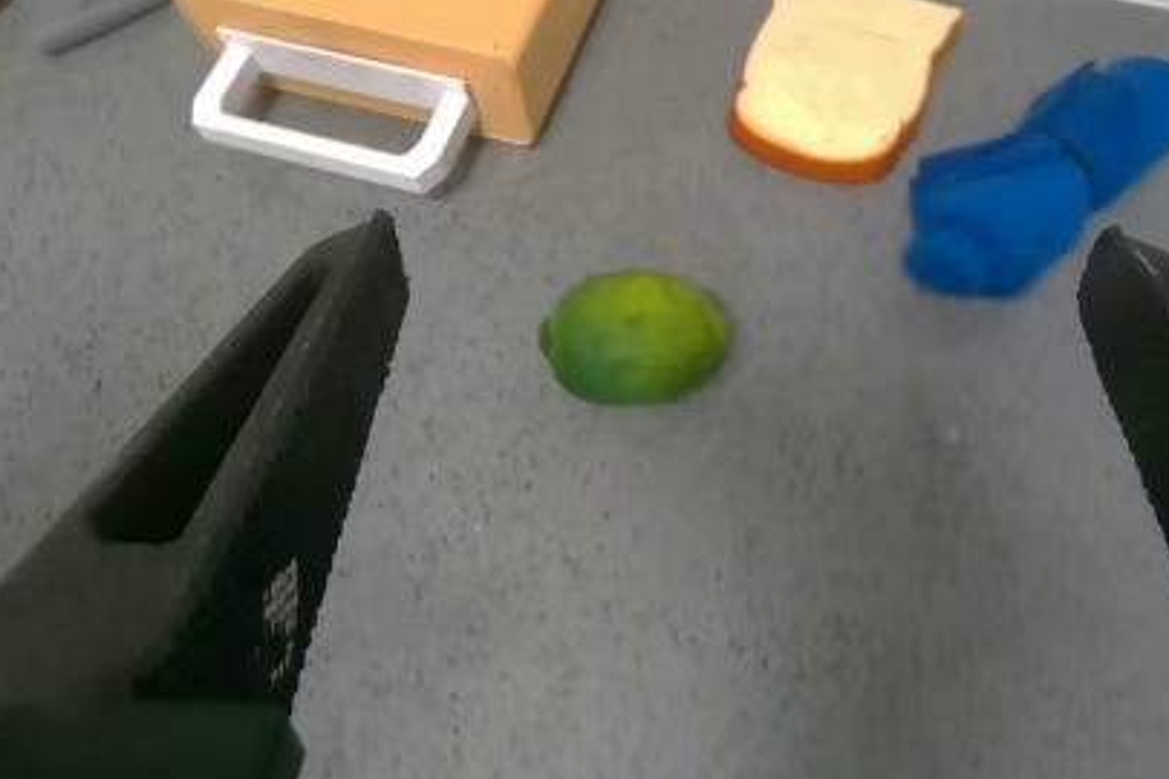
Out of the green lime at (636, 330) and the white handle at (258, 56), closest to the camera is the green lime.
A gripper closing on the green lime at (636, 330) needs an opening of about 5.8 cm.
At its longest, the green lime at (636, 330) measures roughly 8.6 cm.
